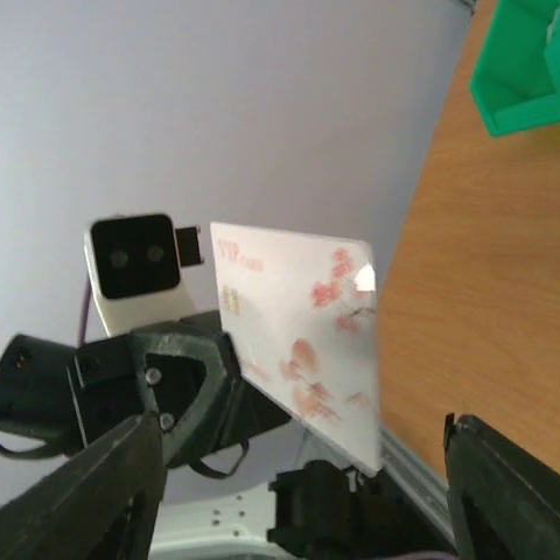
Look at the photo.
Question: What distance along the pointing axis separates the jaws from the card @ <296, 292>? Use centimetres. Just the number.
Answer: 3.4

Question: In the image from the wrist camera, what shift lines the gripper up on the card @ <296, 292>? Use centimetres. Just the number. Count left and up as positive.
Answer: 0.2, 1.7

